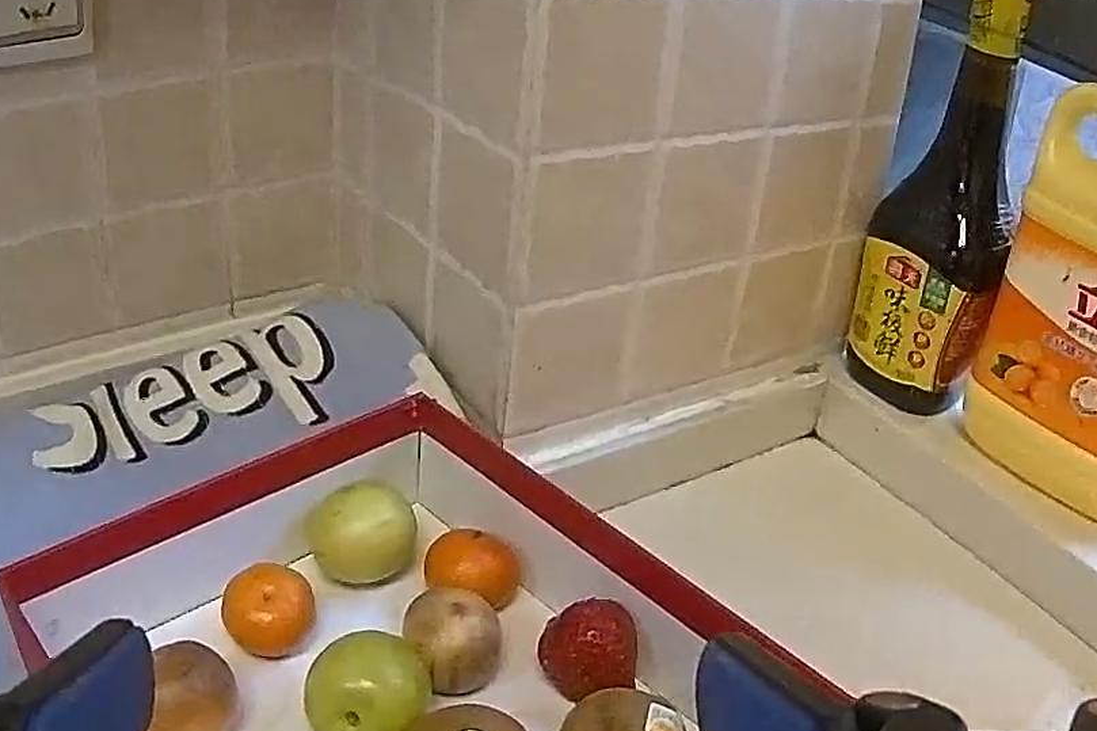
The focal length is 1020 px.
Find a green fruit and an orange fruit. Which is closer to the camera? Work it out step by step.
Green fruit: at (368, 684), depth ≈ 36.3 cm
Orange fruit: at (270, 604), depth ≈ 41.4 cm
Comparison: 36.3 < 41.4
Closer: green fruit
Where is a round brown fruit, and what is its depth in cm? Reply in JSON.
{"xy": [194, 690], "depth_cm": 36.5}
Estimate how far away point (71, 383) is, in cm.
56.1
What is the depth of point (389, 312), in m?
0.569
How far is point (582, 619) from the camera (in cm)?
39.3
